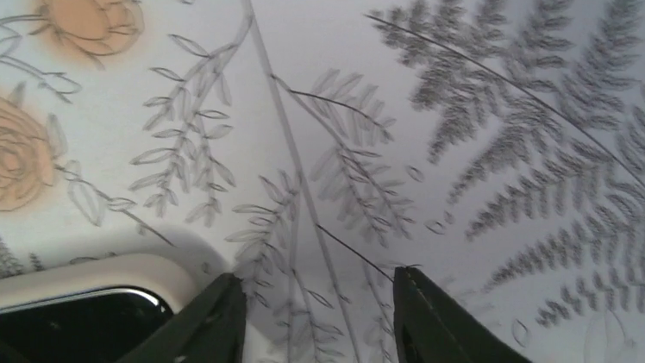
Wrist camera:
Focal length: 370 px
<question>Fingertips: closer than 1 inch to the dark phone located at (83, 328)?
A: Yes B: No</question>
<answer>B: No</answer>
